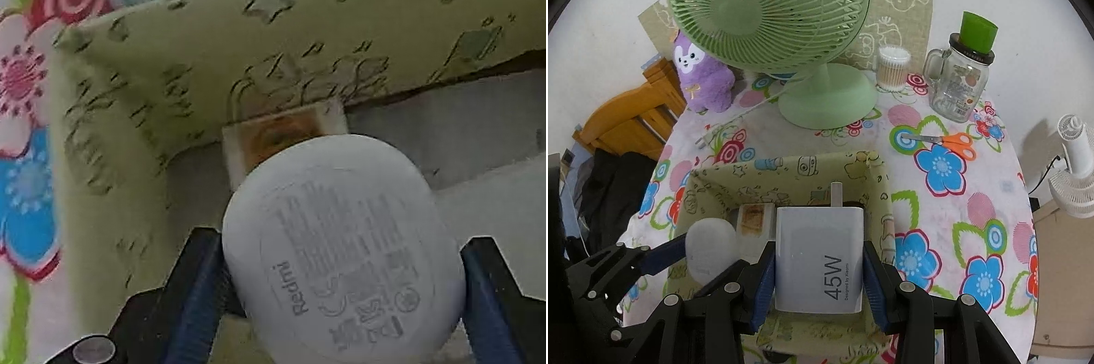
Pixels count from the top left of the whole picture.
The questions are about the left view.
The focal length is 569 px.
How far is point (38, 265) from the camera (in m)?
0.213
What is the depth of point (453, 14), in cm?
18.3
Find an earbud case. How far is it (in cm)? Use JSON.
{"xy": [344, 258], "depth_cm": 10.6}
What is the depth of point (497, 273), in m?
0.103
